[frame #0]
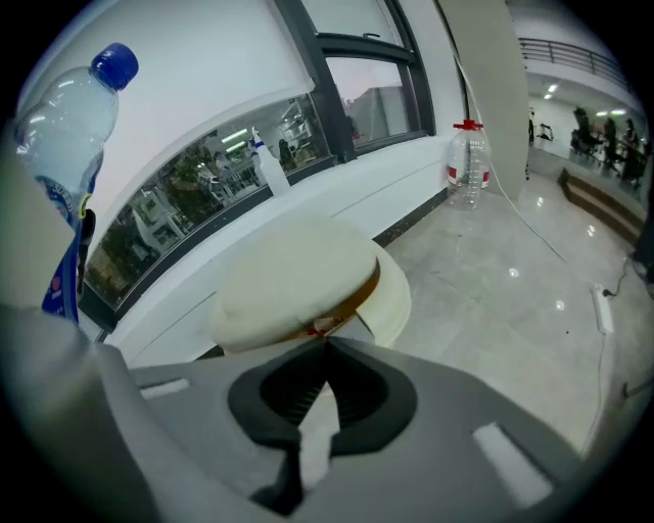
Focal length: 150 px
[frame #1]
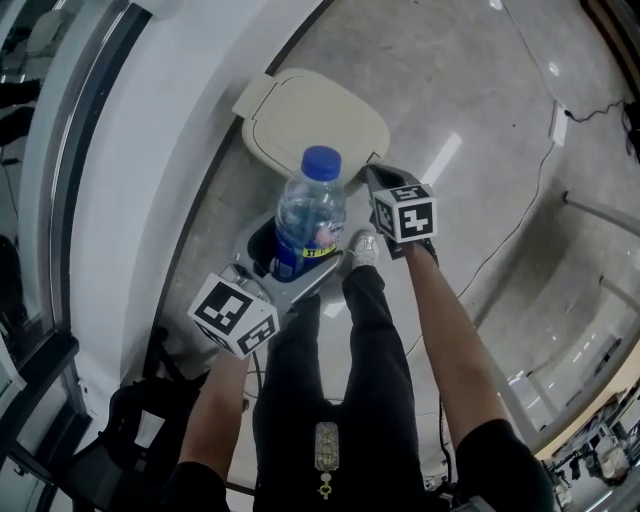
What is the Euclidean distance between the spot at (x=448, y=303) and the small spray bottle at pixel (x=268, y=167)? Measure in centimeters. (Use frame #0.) Roughly 83.7 cm
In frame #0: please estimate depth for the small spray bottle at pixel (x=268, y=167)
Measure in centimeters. Roughly 53.8 cm
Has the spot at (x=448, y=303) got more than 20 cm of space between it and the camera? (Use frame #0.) Yes
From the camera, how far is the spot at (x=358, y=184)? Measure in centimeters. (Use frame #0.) Roughly 50.5 cm
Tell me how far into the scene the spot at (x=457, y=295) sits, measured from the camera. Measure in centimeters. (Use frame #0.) Roughly 44.5 cm
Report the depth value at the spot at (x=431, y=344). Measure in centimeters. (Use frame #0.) Roughly 37.6 cm
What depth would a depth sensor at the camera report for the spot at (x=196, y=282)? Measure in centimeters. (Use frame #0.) Roughly 37.8 cm
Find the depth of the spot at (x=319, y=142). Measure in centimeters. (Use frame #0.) Roughly 71.3 cm
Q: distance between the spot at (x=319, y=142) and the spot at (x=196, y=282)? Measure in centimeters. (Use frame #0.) Roughly 84.8 cm
